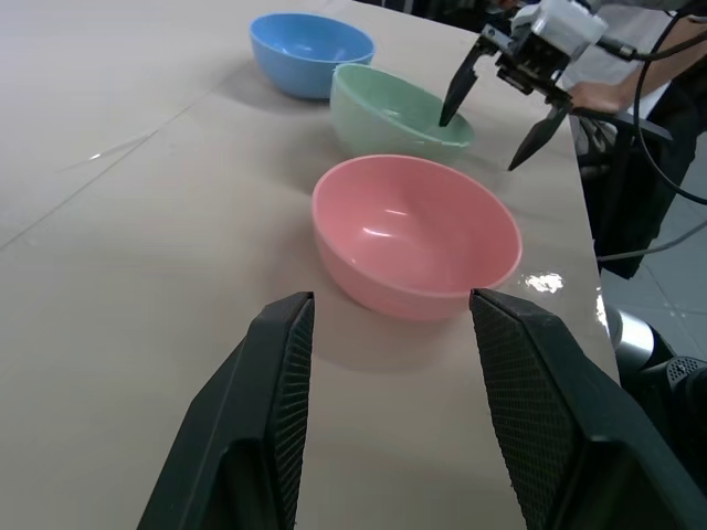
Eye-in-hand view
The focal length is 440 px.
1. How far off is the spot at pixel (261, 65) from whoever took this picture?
43.1 centimetres
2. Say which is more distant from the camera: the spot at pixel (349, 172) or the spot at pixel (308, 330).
The spot at pixel (349, 172)
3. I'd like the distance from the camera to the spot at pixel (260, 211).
31.8 centimetres
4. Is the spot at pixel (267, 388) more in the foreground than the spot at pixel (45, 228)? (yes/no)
Yes
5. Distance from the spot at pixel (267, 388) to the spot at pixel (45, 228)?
28.4 centimetres
